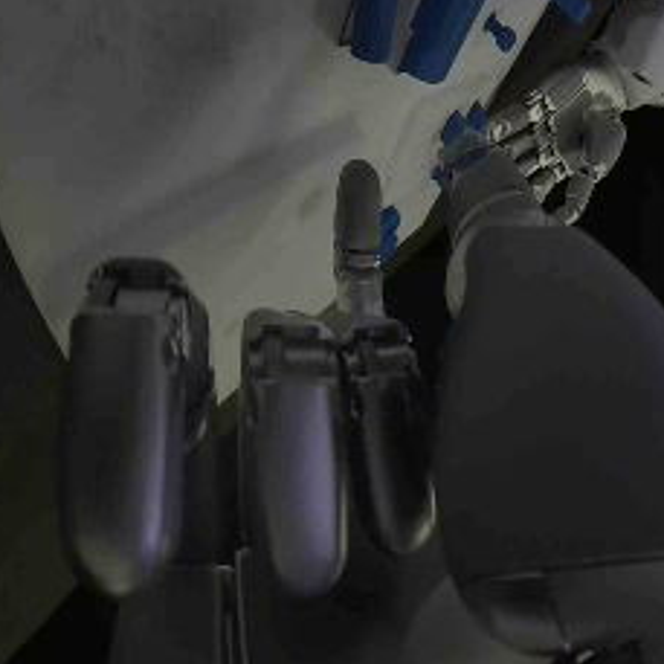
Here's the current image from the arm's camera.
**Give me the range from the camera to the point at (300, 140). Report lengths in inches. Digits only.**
6.7

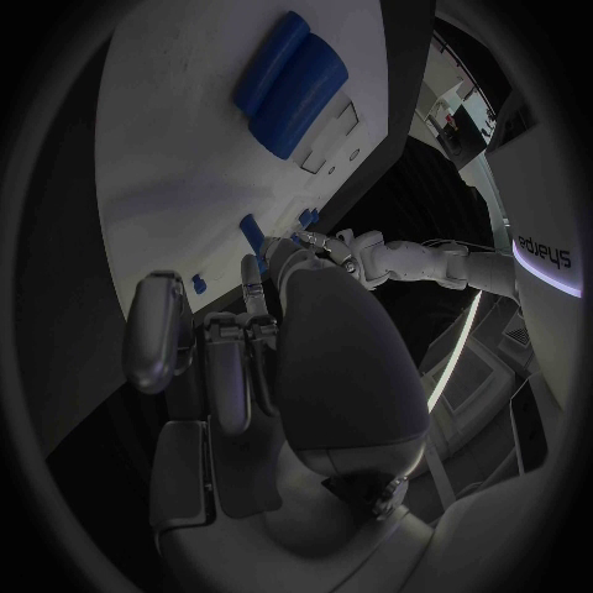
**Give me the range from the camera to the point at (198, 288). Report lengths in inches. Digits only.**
6.3

